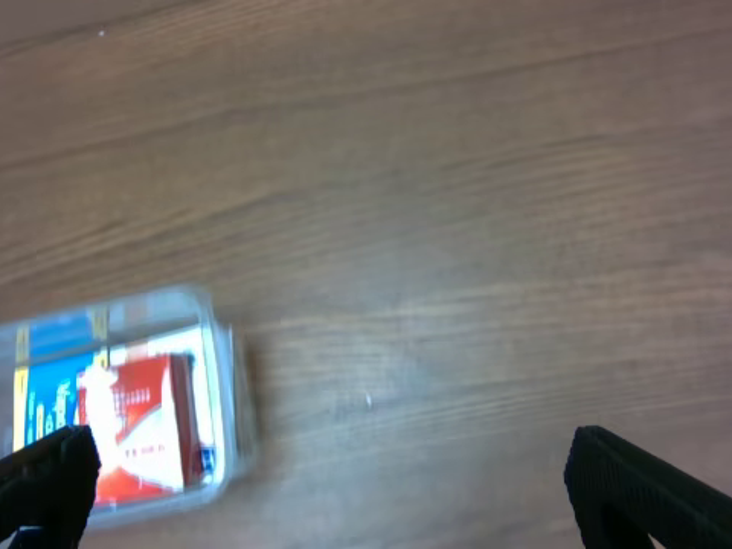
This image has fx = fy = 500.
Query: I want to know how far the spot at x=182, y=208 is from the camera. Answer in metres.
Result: 0.45 m
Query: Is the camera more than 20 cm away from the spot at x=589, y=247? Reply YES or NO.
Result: YES
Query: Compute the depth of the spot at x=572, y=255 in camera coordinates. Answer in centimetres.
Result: 40 cm
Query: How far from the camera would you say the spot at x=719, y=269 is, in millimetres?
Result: 393 mm
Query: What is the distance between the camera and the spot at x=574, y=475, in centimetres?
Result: 10 cm
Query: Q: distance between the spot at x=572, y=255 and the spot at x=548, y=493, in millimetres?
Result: 178 mm
